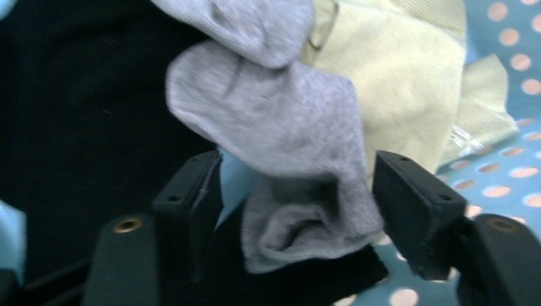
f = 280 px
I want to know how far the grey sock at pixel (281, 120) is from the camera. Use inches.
It's roughly 4.1 inches from the lens.
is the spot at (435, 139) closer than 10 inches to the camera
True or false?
True
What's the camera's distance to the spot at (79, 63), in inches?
4.8 inches, roughly.
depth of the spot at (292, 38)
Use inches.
4.9 inches.
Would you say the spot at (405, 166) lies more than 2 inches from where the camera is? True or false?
True
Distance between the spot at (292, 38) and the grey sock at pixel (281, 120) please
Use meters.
Looks like 0.044 meters.
